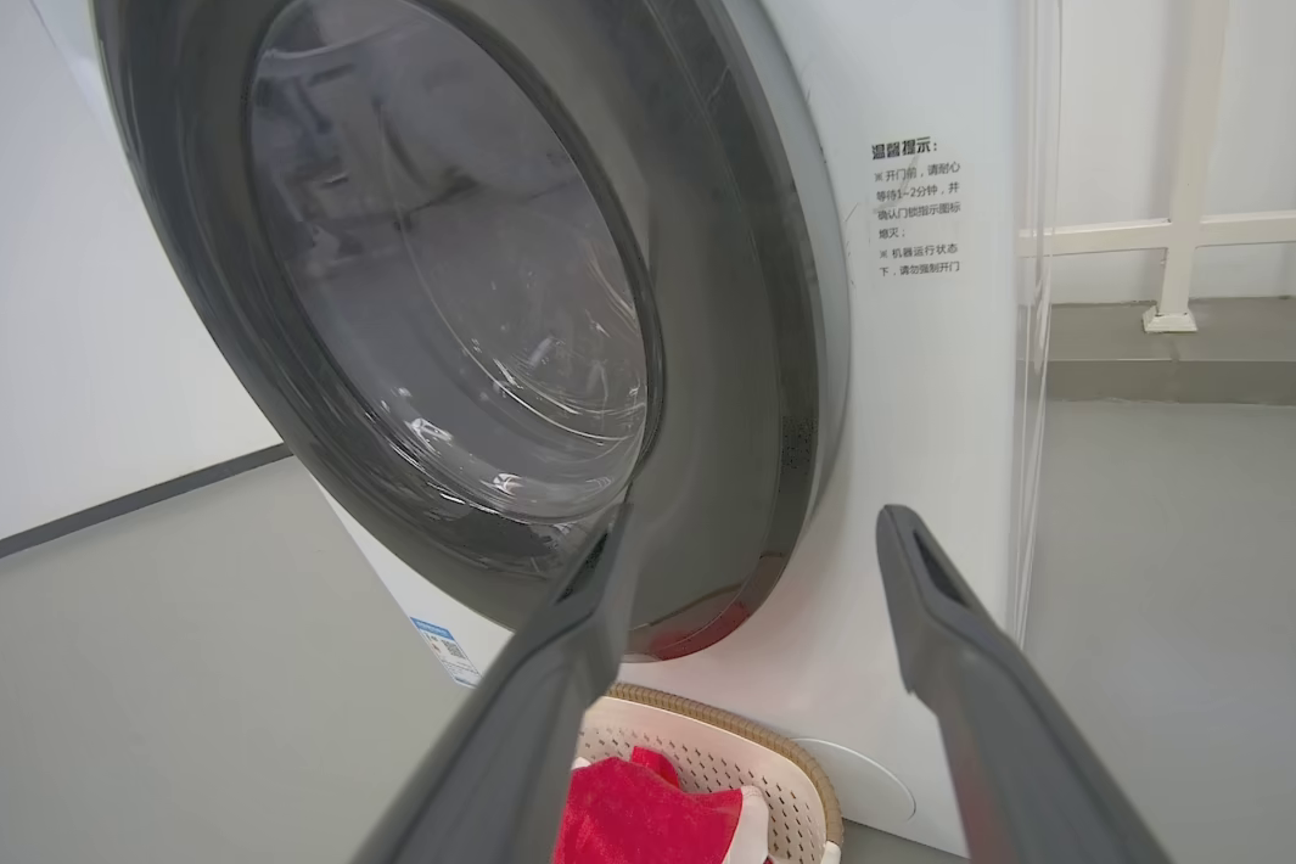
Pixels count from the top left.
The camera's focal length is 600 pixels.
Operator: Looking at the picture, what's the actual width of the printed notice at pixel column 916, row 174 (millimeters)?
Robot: 31 millimeters.
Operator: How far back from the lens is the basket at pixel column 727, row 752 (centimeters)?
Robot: 44.8 centimeters.
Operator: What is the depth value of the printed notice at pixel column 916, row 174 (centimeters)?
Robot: 20.8 centimeters.
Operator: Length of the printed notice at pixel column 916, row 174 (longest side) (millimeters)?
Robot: 47 millimeters.
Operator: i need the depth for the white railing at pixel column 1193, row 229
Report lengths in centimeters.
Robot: 87.9 centimeters.
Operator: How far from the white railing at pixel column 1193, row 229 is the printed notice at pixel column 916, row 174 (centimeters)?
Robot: 94.0 centimeters.
